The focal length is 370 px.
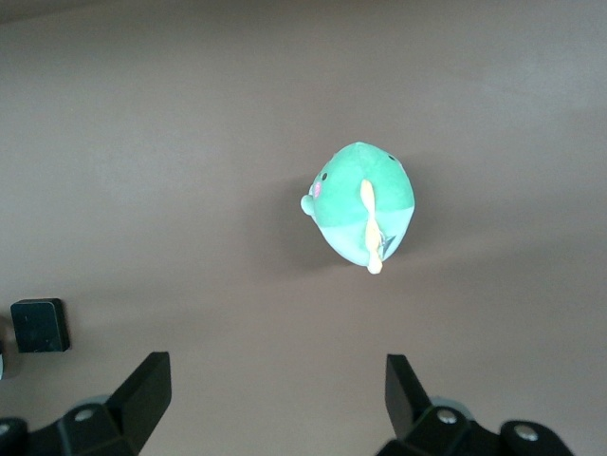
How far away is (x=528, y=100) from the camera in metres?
0.490

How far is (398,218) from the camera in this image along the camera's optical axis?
1.154ft

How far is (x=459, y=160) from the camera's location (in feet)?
1.663

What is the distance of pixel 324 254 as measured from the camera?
53.7cm

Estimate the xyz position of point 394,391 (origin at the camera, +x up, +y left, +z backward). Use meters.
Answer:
(-0.060, -0.033, -0.135)

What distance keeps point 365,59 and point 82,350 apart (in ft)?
2.015

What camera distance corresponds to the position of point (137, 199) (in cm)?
54.0

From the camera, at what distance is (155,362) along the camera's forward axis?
0.138 metres

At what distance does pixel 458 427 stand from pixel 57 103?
0.629 m

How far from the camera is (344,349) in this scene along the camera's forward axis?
0.557 m

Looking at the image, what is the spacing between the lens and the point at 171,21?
49.9 cm

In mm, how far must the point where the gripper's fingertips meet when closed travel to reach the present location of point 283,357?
425

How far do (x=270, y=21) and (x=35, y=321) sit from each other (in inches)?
22.35

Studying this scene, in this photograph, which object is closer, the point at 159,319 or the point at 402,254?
the point at 402,254

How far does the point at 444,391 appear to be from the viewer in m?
0.559

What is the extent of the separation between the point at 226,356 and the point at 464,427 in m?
0.519

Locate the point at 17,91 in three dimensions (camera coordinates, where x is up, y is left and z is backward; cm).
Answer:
(19.8, 41.6, -52.4)

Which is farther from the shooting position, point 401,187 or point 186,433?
point 186,433

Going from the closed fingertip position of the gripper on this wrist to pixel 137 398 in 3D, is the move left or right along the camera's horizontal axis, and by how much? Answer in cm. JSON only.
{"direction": "left", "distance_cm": 4.5}

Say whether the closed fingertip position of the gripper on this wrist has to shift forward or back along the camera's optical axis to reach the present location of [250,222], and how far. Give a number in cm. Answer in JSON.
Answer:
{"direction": "forward", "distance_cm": 37.2}

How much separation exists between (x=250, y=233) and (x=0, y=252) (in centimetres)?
39.4

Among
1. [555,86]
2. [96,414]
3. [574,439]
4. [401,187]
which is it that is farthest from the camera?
[574,439]

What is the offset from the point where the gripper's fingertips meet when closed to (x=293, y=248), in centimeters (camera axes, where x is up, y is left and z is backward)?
(3.2, 0.7, -37.4)

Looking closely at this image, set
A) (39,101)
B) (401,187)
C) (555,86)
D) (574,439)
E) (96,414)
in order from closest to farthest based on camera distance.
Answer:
1. (96,414)
2. (401,187)
3. (555,86)
4. (39,101)
5. (574,439)

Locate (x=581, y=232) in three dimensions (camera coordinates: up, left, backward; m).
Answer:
(-0.004, -0.389, -0.513)

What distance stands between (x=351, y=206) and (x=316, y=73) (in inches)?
9.70

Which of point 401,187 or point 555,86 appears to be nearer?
point 401,187
